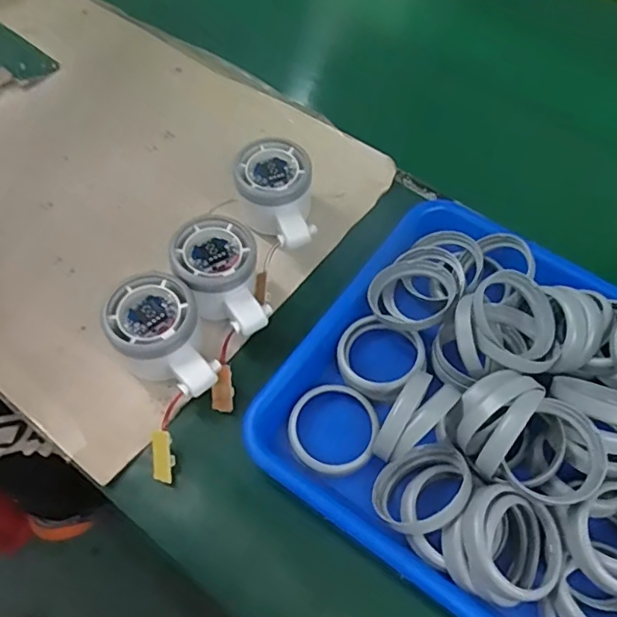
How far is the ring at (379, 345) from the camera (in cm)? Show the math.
Edge pixels: (336, 358), (425, 358)
True size ≈ 5.9 cm
Apparent size = 425 - 336 = 89 px
Focal length ≈ 550 px
Distance from the camera = focal length · true size / apparent size = 550 · 5.9 / 89 = 36.5 cm
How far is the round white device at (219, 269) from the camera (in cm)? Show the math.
Edge pixels: (237, 221), (237, 333)
True size ≈ 7.7 cm
Apparent size = 333 - 221 = 112 px
Distance from the camera = focal length · true size / apparent size = 550 · 7.7 / 112 = 37.8 cm
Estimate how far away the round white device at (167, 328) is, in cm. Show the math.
Edge pixels: (144, 274), (191, 398)
True size ≈ 8.5 cm
Apparent size = √((191 - 144)² + (398 - 274)²) = 133 px
Distance from the camera = focal length · true size / apparent size = 550 · 8.5 / 133 = 35.2 cm
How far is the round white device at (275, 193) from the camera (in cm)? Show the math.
Edge pixels: (283, 138), (283, 248)
True size ≈ 8.4 cm
Apparent size = 248 - 138 = 110 px
Distance from the camera = focal length · true size / apparent size = 550 · 8.4 / 110 = 42.0 cm
